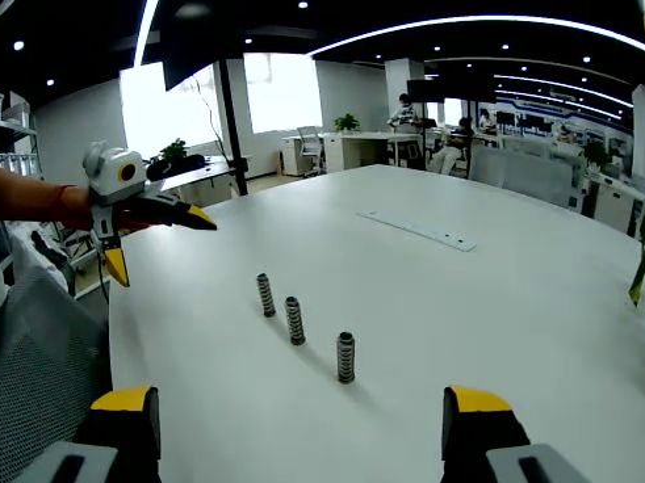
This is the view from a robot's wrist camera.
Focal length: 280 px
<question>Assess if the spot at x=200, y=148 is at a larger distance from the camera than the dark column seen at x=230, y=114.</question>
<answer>Yes.</answer>
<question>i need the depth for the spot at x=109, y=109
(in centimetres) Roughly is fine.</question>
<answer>Its depth is about 306 centimetres.</answer>
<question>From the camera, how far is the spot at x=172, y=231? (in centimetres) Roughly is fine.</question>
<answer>Maybe 68 centimetres.</answer>
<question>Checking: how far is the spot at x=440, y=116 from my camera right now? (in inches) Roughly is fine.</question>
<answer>Roughly 223 inches.</answer>
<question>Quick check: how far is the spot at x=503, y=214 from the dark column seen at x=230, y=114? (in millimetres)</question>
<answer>It's about 1016 millimetres.</answer>
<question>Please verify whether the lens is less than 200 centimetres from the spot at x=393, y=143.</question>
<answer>No.</answer>
